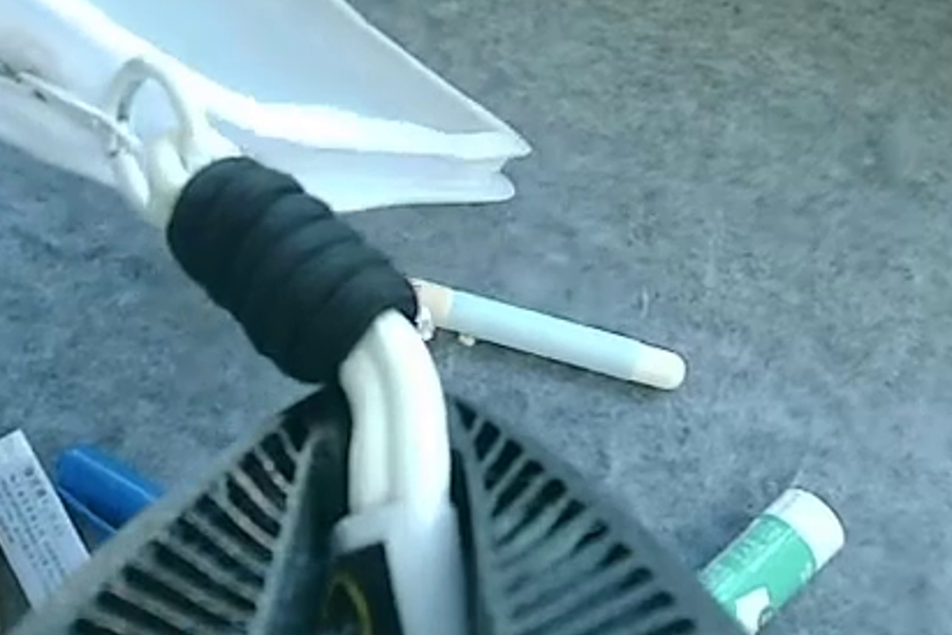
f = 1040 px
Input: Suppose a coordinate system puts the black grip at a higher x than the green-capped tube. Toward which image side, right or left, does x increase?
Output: left
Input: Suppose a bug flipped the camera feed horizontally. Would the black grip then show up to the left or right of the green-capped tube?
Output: right
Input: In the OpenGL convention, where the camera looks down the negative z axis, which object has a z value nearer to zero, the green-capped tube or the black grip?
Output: the black grip
